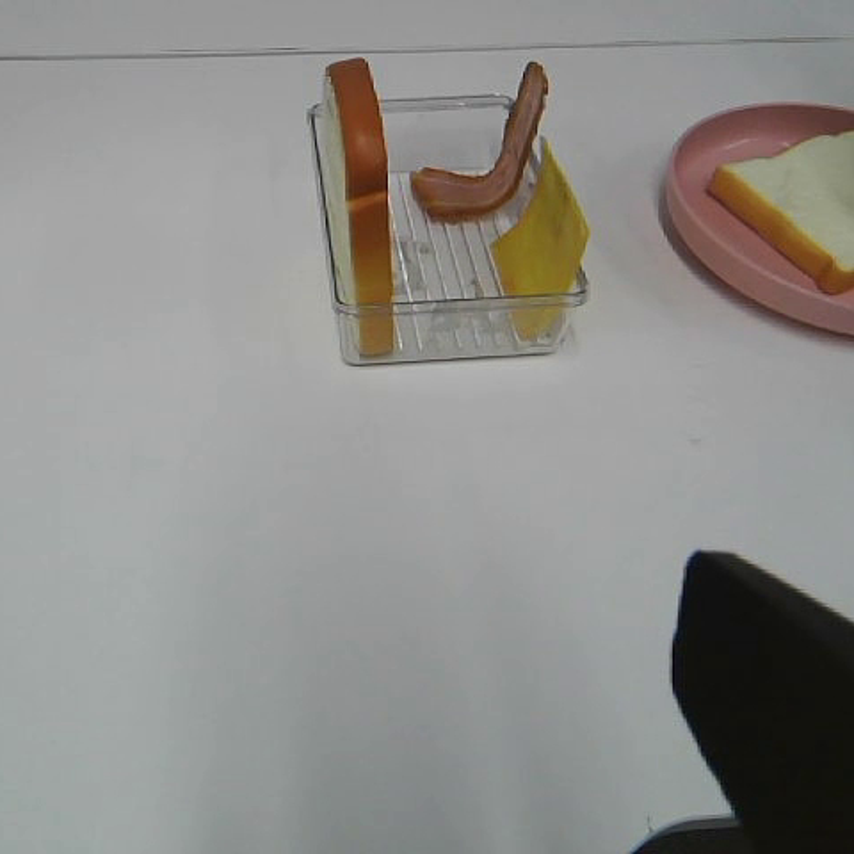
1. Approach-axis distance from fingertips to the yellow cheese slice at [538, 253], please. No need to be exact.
In the pointing direction, the distance still to close between the jaws and the yellow cheese slice at [538, 253] is 39 cm.
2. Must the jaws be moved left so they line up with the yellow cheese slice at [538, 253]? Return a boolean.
False
